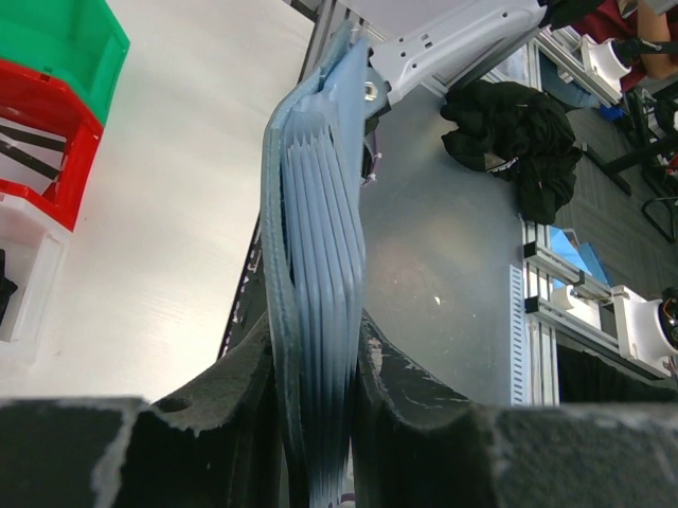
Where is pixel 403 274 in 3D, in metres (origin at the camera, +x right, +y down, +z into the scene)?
(0.093, 0.030, 0.675)

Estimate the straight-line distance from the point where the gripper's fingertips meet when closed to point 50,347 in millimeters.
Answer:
361

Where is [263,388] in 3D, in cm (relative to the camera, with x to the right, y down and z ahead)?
(-1.5, 2.7, 9.1)

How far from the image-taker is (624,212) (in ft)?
11.097

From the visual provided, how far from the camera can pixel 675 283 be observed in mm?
3474

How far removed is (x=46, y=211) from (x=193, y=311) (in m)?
0.172

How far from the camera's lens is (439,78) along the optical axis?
2.938 feet

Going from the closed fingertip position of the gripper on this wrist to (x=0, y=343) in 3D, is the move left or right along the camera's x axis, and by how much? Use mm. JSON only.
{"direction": "left", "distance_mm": 245}

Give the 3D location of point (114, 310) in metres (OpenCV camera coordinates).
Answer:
(-0.220, 0.056, 0.441)

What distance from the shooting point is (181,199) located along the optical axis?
1.705ft

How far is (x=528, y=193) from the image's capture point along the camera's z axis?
0.899 metres

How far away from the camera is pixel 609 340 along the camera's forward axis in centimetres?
90.6

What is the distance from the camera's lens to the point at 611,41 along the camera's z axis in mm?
1318

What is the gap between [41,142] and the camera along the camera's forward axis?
1.455ft

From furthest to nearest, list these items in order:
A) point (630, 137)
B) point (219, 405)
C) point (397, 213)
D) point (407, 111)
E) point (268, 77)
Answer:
point (630, 137) → point (407, 111) → point (397, 213) → point (268, 77) → point (219, 405)

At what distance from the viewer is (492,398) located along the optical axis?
69.8 centimetres

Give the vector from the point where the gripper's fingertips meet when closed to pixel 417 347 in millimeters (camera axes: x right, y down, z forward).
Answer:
(117, 112, 495)

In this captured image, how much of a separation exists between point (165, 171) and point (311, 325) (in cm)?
48.0

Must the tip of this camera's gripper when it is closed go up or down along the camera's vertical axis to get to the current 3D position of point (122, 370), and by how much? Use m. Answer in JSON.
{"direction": "down", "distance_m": 0.092}

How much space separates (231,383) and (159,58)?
1.920 feet

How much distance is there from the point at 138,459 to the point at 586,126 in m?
4.076

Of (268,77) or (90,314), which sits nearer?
(90,314)

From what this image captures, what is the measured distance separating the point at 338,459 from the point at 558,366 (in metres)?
0.850

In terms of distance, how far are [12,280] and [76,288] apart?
0.173ft

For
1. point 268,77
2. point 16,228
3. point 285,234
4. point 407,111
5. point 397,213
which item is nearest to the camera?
point 285,234

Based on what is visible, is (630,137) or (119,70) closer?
(119,70)

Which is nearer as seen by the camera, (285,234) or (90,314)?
(285,234)
